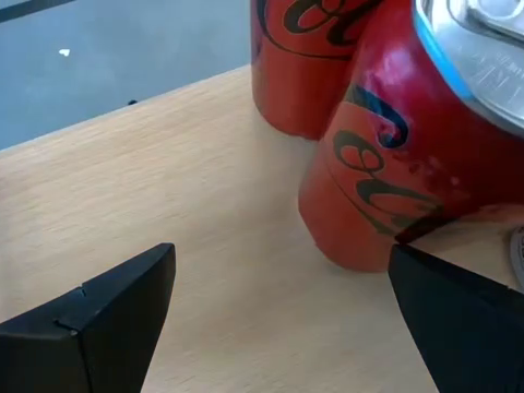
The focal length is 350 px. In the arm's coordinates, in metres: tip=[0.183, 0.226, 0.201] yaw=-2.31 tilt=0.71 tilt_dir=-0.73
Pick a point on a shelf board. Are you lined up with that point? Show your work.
Shelf board: pixel (122, 186)
Going straight down, the gripper lands at: (277, 287)
Error right in the picture ≈ -0.080 m
Error up in the picture ≈ 0.051 m
Picture right, in the arm's axes = (cos(yaw), sin(yaw)) = (cos(-2.31), sin(-2.31)) = (-0.674, -0.739)
Picture up, in the arm's axes = (-sin(yaw), cos(yaw)) = (0.739, -0.674)
Move = error right × picture right + error up × picture up = -0.080 × (-0.674, -0.739) + 0.051 × (0.739, -0.674) = (0.092, 0.025) m
New position = tip + move = (0.183, 0.226) + (0.092, 0.025) = (0.275, 0.251) m
Distance to move = √(0.092² + 0.025²) = 0.095 m
Lined up (within 0.02 m)? 0.095 ≥ 0.02, so no
